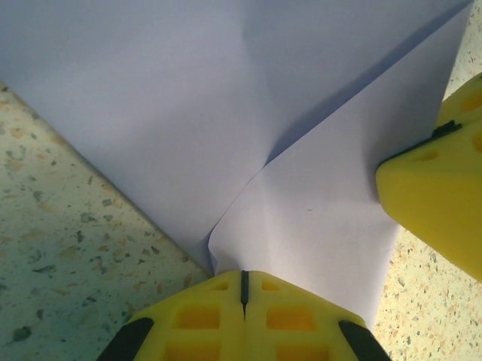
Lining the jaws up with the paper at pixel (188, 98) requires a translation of two centimetres to the left and six centimetres up.
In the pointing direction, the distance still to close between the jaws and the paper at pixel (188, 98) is two centimetres.
